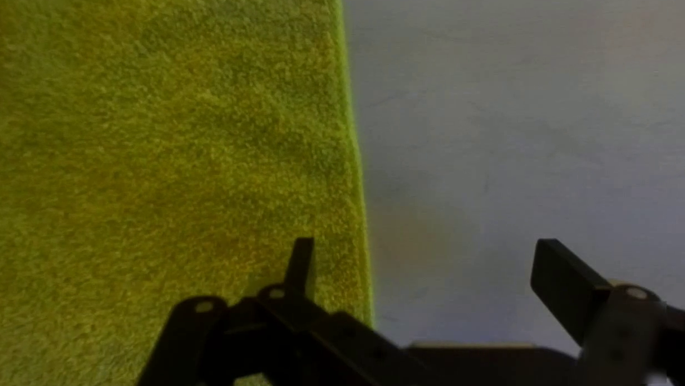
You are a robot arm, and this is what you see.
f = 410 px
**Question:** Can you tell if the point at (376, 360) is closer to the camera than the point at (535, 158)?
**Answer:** Yes.

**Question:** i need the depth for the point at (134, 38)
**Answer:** 15.1 centimetres.

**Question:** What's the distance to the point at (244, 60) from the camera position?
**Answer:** 15.4 centimetres.

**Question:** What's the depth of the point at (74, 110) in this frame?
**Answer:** 15.5 centimetres.

